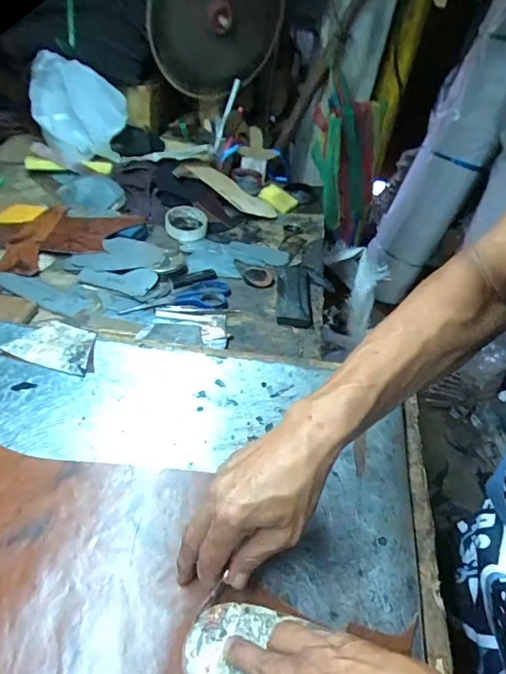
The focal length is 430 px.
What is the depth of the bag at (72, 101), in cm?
101.4
